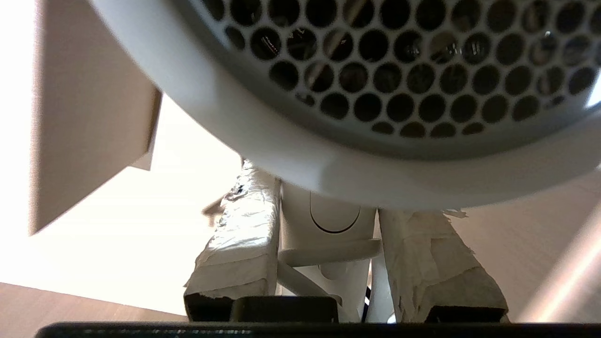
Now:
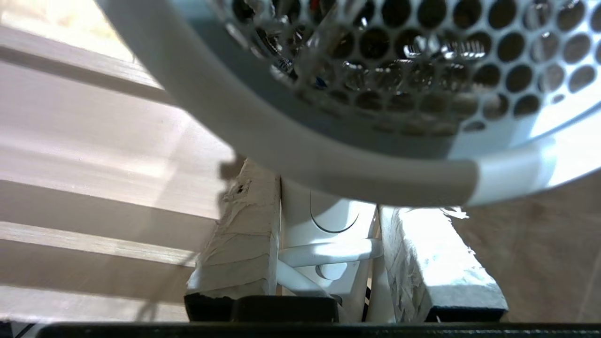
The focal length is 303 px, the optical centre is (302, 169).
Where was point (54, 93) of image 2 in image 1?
out of view
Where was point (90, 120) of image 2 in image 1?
out of view
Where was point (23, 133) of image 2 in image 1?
out of view
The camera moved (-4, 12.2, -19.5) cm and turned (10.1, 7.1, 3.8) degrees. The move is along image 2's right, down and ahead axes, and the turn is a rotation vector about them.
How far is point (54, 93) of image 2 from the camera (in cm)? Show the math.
Match in image 1: out of view, so can't triangulate
Estimated depth: about 35.4 cm
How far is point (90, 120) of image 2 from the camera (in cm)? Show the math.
Match in image 1: out of view, so can't triangulate
Estimated depth: about 36.6 cm
